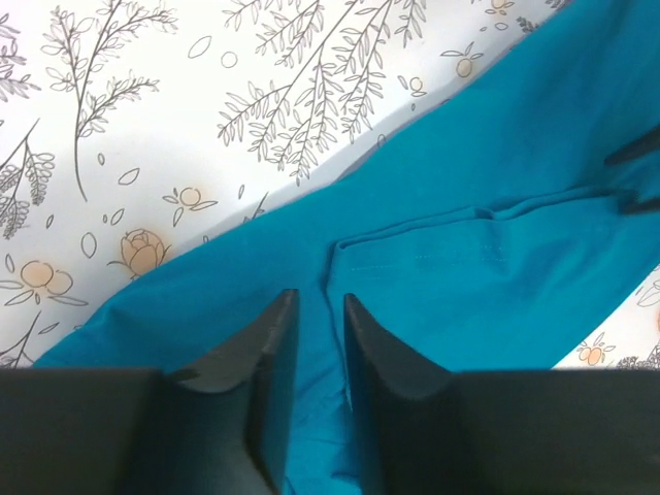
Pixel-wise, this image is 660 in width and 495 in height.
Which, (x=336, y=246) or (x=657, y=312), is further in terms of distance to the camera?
(x=657, y=312)

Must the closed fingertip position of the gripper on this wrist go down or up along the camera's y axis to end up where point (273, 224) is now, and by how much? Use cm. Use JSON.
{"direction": "up", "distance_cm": 2.9}

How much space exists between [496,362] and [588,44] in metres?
0.168

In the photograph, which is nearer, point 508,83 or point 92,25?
point 92,25

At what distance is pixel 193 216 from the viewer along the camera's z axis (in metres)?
0.165

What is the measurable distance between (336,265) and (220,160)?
0.065 metres

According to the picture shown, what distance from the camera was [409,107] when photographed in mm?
183

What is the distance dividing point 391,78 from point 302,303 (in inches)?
4.18

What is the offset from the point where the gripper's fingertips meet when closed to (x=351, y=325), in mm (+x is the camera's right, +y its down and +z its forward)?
(9, 2, -39)

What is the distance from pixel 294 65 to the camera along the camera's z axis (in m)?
0.163

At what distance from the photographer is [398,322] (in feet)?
0.643

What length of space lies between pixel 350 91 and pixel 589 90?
12.2cm

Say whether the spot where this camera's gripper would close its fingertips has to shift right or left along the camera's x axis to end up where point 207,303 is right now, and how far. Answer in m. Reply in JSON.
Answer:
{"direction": "left", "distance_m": 0.045}

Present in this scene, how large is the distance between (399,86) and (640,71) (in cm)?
12.8

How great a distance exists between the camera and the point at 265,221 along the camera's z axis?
0.166m

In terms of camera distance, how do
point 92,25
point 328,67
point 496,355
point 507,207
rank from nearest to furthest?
point 92,25 < point 328,67 < point 507,207 < point 496,355

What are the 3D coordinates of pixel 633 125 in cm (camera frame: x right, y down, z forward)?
(16.2, -6.5, 20.8)

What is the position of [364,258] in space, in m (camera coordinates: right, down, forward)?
(0.019, 0.003, 0.180)

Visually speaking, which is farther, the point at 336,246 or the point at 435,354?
the point at 435,354

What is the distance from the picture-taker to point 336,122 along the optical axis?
17.4cm

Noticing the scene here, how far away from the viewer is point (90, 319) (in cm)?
15.7

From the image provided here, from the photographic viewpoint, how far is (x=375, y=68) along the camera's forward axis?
174 millimetres

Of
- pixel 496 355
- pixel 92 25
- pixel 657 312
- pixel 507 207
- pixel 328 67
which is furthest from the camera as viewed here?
pixel 657 312

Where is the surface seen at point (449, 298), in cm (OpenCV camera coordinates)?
(6.4, 2.4, 20.3)

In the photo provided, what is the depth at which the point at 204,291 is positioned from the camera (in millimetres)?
163

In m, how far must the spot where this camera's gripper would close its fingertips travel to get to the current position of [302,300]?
0.029

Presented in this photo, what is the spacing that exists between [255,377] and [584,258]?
22.4cm
